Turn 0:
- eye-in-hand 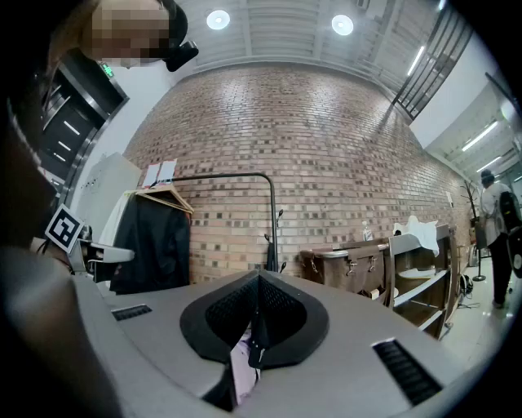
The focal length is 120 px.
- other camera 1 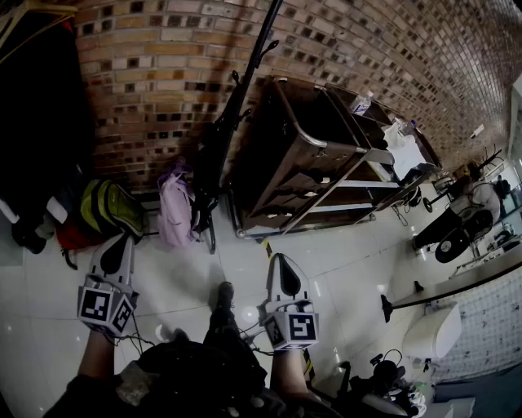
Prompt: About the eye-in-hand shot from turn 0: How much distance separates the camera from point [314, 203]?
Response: 93.9 centimeters

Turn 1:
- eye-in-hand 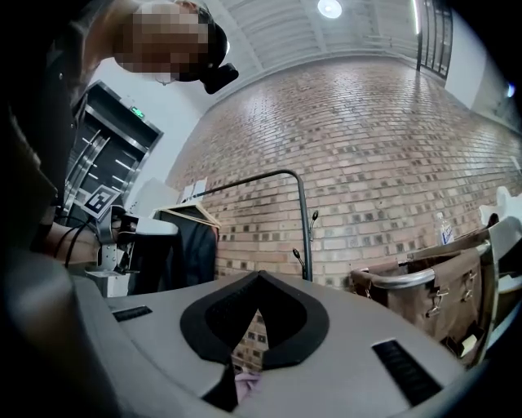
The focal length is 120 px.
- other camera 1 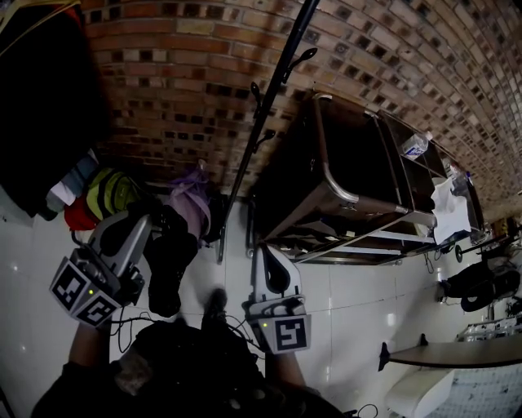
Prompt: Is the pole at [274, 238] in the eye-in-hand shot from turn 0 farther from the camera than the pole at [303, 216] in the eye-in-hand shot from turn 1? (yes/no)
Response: yes

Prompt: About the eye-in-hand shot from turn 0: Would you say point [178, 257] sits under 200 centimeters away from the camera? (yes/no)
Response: yes

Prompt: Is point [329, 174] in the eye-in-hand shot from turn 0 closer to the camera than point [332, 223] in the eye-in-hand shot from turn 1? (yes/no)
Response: no

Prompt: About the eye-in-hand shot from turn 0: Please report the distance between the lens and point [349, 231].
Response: 85.6 centimeters

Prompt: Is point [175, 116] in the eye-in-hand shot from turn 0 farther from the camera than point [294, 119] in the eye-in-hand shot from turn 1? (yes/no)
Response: yes

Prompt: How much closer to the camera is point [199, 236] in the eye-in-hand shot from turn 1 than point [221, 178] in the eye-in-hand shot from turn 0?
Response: 22.7 centimeters

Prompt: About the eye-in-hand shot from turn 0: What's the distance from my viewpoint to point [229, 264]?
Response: 83.4 centimeters

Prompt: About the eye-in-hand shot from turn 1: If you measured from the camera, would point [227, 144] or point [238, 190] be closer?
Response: point [238, 190]

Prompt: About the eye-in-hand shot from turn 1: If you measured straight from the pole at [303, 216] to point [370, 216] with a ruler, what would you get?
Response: 42.0 centimeters

